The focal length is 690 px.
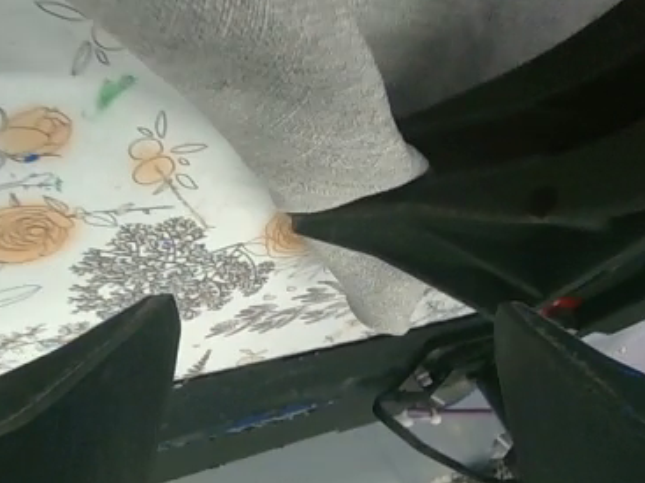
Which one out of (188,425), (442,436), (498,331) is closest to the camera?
(498,331)

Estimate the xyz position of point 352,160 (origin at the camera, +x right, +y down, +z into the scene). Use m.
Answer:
(0.008, -0.021, 0.180)

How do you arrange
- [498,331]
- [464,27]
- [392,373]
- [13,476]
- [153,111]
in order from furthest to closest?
[392,373], [464,27], [153,111], [498,331], [13,476]

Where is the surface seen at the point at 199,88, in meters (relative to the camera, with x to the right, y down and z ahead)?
(-0.027, -0.033, 0.151)

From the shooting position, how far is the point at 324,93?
0.153m

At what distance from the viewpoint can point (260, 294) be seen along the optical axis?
296 millimetres

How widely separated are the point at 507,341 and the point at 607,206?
44 mm

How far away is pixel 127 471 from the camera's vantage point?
0.381 ft

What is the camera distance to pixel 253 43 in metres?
0.135

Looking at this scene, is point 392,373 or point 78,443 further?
point 392,373

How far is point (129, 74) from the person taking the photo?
0.177 metres

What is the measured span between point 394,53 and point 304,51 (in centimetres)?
8.0

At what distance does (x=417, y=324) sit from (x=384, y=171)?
0.780 feet

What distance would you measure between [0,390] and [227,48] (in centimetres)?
7.6

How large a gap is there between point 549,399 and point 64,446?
0.071m

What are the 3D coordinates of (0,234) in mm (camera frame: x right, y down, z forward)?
(-93, -2, 201)

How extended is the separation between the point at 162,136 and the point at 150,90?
1.8 centimetres

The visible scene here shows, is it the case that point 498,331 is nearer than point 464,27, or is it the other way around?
point 498,331

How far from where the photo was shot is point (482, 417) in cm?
67.6

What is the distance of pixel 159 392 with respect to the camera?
0.450 feet

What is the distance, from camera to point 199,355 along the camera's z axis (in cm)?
31.6

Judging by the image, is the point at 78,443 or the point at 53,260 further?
the point at 53,260

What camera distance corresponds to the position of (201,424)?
14.98 inches
